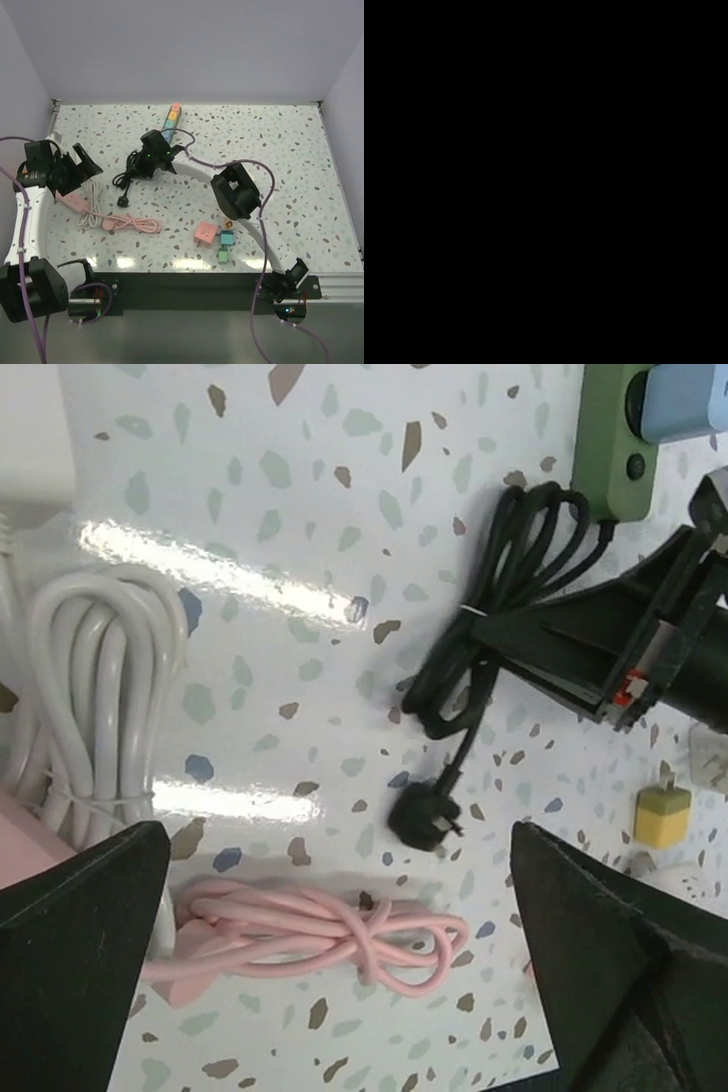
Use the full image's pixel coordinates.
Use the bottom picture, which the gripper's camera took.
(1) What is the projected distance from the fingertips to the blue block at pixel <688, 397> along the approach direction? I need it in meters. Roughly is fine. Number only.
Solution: 0.28
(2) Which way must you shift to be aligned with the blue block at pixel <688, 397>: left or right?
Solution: right
